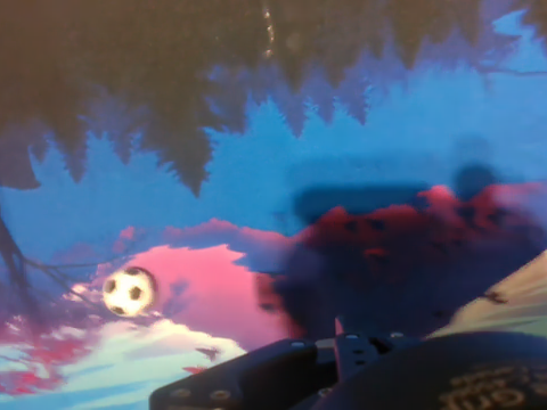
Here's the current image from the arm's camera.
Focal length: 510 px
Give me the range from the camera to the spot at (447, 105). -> 14.8 inches
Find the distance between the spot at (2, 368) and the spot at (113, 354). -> 3.6 inches
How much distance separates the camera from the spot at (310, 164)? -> 15.1 inches
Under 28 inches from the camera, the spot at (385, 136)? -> yes
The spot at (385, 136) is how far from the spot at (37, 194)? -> 10.5 inches
